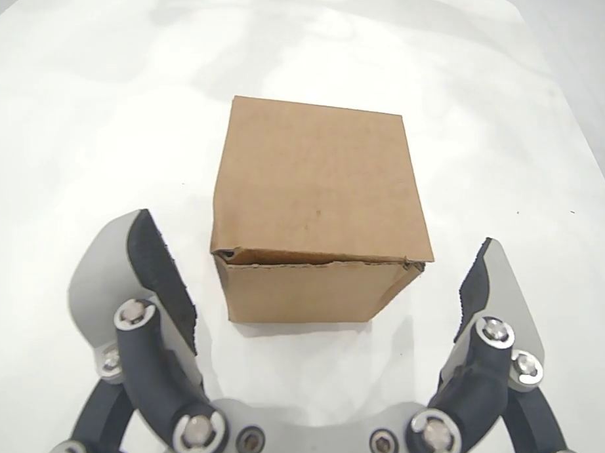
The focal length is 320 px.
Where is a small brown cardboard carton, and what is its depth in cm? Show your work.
Location: (319, 226)
Edge pixels: (213, 209), (421, 209)
Size in the image = 421 - 213 = 208 px
True size: about 7.2 cm
Distance = focal length * true size / size in the image = 320 * 7.2 / 208 = 11.1 cm
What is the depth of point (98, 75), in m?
0.25
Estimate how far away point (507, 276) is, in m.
0.10
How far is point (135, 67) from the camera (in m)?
0.26
